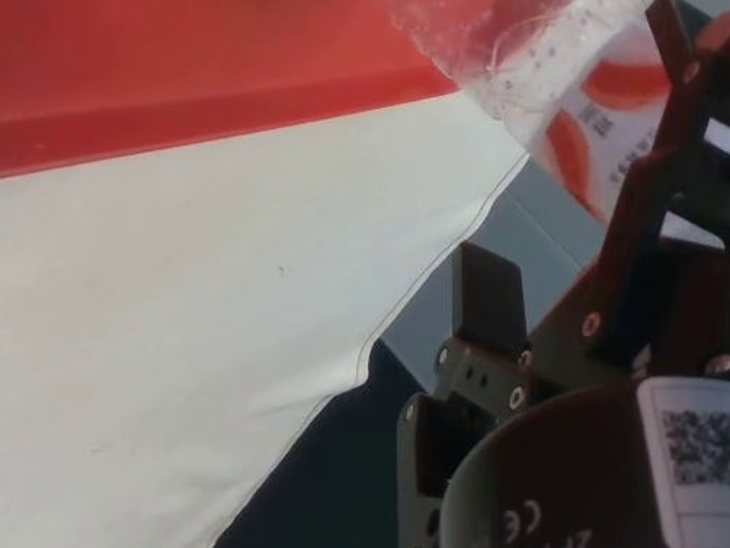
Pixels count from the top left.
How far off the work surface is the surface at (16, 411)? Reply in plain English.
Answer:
Measured up from the work surface, the surface at (16, 411) is at 0.0 cm.
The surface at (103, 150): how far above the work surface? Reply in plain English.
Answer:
The surface at (103, 150) is 1.6 cm above the work surface.
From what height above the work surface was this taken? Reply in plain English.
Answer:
The lens's height over the work surface is 18.0 cm.
